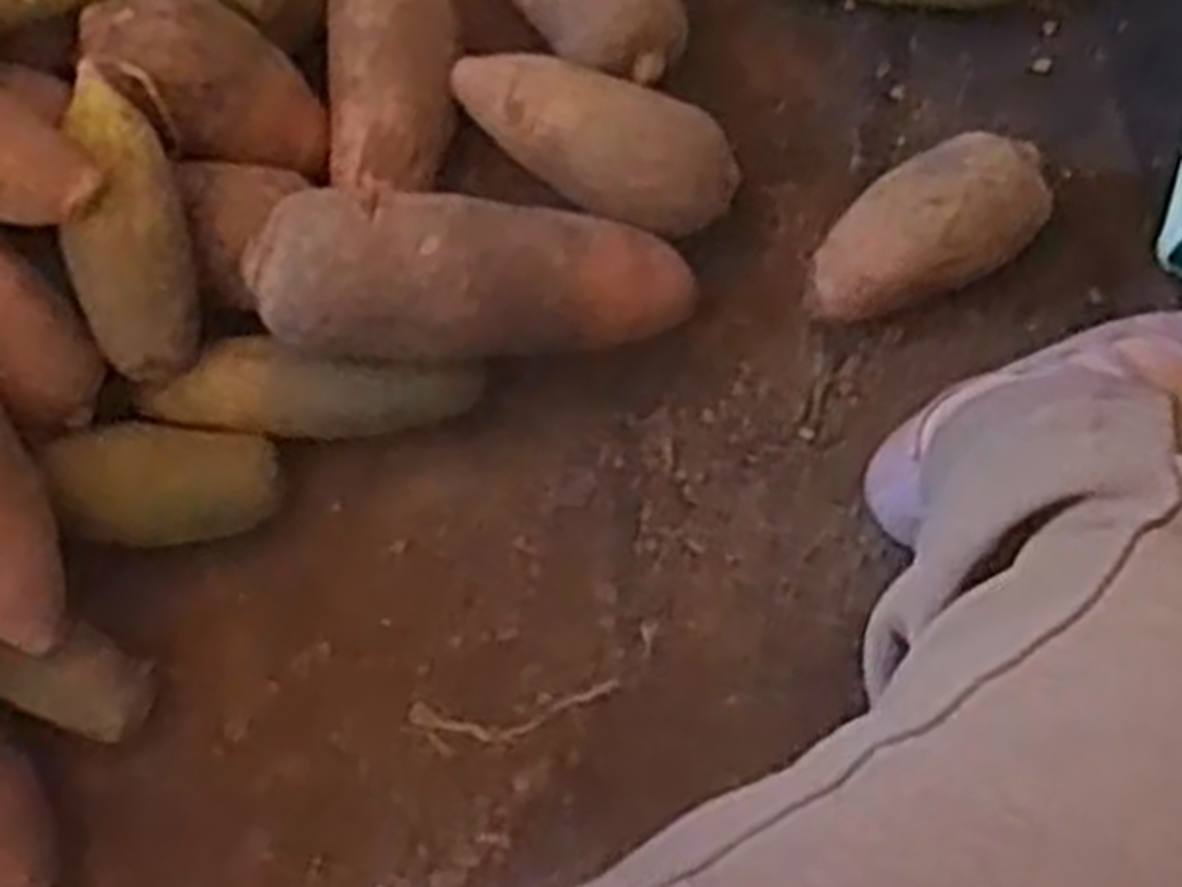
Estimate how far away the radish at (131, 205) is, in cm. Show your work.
Endpoints: (84, 59), (158, 382)
Actual span: about 16.0 cm
Apparent span = sqrt((158 - 84)^2 + (382 - 59)^2) = 331 px
Focal length: about 1500 px
Depth = focal length * actual span / apparent span = 1500 * 16.0 / 331 = 72.5 cm
